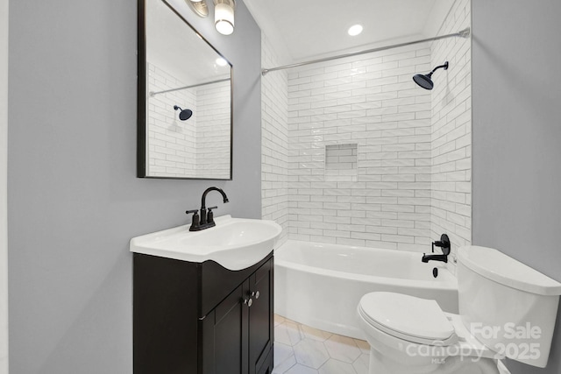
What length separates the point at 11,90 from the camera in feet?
2.00

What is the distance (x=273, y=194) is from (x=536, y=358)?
2.08 meters

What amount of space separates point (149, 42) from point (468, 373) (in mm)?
2134

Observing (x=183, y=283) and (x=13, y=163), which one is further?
(x=183, y=283)

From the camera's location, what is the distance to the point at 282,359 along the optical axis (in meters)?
1.57

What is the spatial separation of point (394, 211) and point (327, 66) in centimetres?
195

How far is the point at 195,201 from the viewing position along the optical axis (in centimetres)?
133

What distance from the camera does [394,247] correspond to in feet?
8.36

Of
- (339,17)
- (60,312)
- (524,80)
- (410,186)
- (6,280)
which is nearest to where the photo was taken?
(6,280)

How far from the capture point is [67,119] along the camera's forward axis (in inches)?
28.9

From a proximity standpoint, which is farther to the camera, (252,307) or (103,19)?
(252,307)

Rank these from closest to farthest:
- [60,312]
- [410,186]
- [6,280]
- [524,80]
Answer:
[6,280]
[60,312]
[524,80]
[410,186]

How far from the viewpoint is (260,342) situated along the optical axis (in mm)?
1257

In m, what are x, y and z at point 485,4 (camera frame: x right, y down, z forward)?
(1.30, -1.16, 1.42)

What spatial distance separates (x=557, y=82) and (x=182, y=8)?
1760mm

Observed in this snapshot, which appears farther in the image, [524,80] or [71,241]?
[524,80]

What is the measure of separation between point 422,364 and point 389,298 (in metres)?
0.34

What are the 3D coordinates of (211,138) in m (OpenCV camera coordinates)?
(-0.46, -0.32, 1.47)

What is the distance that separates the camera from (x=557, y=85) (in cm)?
86

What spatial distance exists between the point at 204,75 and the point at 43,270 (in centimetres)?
122

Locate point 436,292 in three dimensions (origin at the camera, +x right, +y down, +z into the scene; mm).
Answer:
(1144, 775, 1629)

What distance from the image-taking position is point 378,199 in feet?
8.57

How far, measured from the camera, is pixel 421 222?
2.45 metres
